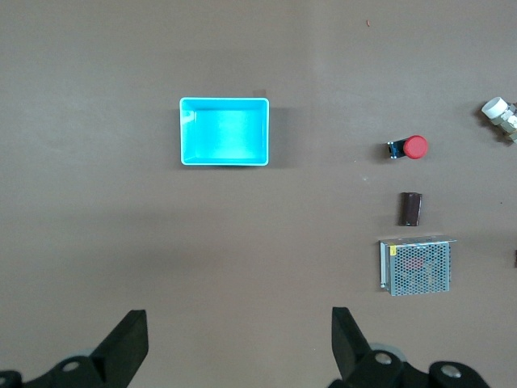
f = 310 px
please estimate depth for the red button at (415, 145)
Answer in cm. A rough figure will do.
The red button at (415, 145) sits about 52 centimeters away.

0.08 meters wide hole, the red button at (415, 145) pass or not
Yes.

